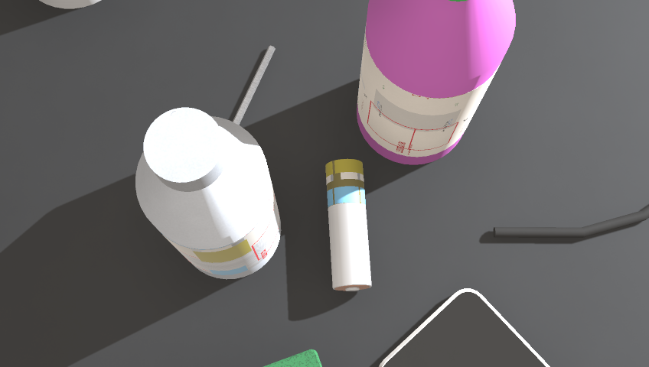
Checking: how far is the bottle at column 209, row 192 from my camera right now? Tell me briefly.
It's roughly 11.6 inches from the lens.
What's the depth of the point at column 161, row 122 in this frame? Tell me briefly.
11.1 inches, roughly.
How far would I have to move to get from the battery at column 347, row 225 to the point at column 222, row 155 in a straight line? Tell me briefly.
approx 5.2 inches
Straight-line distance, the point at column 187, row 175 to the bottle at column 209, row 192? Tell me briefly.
My estimate is 0.8 inches.
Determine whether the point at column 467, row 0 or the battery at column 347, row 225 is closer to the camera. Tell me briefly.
The closer one is the point at column 467, row 0.
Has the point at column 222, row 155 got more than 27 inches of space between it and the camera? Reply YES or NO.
NO
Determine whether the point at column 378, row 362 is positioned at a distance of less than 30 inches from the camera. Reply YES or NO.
YES
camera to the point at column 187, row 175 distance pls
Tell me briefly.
Close to 10.9 inches.
